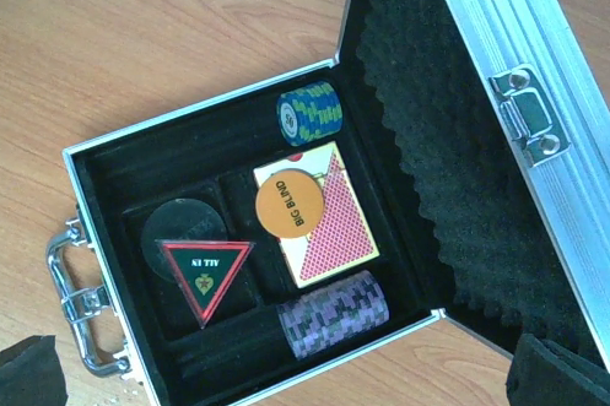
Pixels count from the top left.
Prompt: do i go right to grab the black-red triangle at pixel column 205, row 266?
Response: no

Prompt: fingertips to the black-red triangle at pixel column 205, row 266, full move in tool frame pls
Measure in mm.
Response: 59 millimetres left, 124 millimetres down, 212 millimetres forward

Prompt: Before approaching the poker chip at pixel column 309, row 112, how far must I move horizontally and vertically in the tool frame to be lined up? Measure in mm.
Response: 14 millimetres right, 25 millimetres down

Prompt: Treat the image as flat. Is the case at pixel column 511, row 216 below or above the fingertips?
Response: above

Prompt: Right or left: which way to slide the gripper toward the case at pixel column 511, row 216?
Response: right

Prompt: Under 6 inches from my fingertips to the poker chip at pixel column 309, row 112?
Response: no

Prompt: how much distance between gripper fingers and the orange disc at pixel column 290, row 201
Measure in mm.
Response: roughly 251 millimetres

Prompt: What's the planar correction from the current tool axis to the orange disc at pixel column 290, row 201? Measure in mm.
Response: 1 millimetre right, 84 millimetres down

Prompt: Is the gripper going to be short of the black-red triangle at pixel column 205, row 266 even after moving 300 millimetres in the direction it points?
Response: no

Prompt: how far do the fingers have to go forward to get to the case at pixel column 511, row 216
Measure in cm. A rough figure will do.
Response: roughly 11 centimetres

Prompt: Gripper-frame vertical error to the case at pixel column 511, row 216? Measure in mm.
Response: 27 millimetres down

